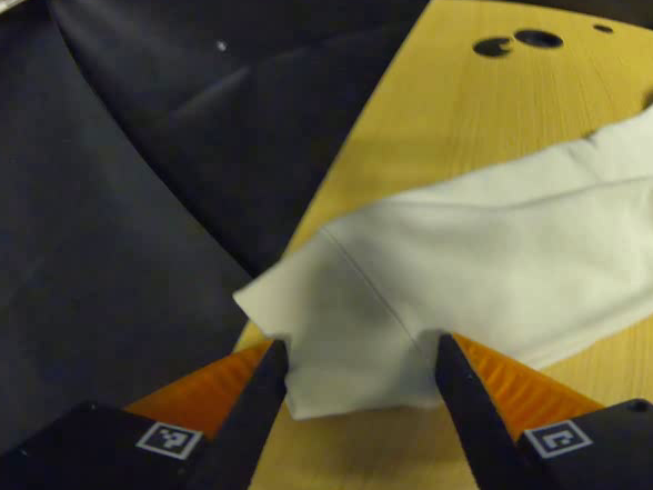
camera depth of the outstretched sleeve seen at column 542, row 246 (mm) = 149
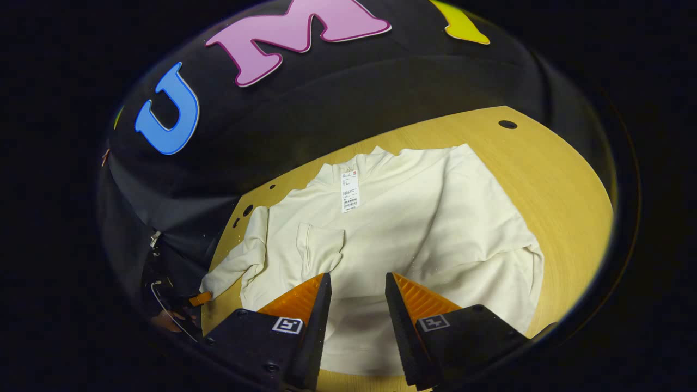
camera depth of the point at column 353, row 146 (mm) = 500
